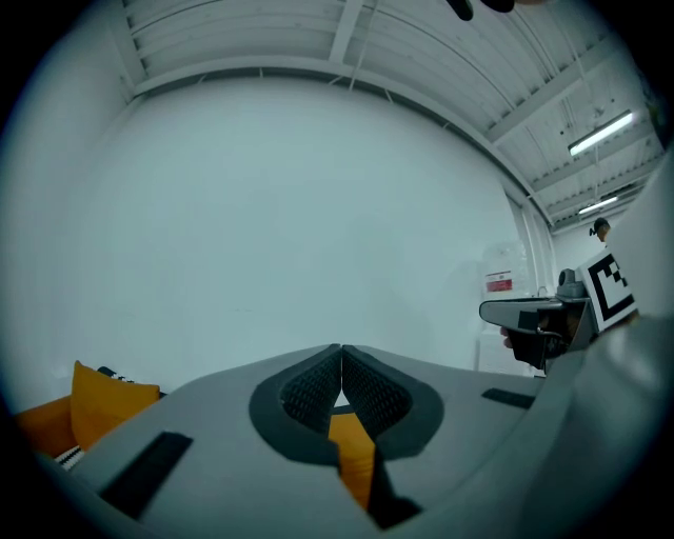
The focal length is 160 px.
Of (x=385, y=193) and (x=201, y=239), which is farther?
(x=385, y=193)

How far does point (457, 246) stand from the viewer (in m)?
0.81

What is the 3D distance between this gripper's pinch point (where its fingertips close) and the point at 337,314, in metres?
0.48

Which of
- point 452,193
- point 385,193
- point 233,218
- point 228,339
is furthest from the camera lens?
point 452,193

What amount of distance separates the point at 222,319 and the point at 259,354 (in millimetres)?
174

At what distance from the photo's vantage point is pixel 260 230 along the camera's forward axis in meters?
0.55

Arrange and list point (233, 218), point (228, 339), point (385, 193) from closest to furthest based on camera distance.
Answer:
1. point (228, 339)
2. point (233, 218)
3. point (385, 193)

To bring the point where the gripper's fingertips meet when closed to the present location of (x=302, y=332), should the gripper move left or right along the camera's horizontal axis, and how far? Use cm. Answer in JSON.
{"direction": "left", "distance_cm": 13.7}

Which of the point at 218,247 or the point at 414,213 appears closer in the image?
the point at 218,247

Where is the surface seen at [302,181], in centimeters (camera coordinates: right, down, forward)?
(-16.0, -37.2, 63.5)

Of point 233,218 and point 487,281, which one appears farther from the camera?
point 487,281

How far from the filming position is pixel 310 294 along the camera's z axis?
55.9cm

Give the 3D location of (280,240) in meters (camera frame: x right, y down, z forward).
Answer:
(-0.219, -0.098, 0.566)

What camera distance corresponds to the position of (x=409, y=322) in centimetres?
63.9

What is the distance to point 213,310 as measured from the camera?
45.8 cm

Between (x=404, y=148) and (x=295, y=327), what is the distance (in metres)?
1.21

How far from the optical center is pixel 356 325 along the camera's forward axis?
0.58 m

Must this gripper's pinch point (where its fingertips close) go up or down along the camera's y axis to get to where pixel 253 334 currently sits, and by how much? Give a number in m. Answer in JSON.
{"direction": "down", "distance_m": 0.176}

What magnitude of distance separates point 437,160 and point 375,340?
1.30 m

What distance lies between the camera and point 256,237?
544 mm

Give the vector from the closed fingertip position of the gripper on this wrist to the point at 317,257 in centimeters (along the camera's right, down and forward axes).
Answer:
(-9.1, -9.0, 48.1)

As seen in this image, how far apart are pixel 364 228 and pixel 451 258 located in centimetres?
53.1

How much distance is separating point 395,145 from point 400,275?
2.785 ft

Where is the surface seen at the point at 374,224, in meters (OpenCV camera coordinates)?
(0.153, -0.187, 0.684)

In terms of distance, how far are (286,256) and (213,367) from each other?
0.49 m

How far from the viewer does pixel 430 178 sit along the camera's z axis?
2.865ft

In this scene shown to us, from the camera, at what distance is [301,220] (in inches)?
23.67
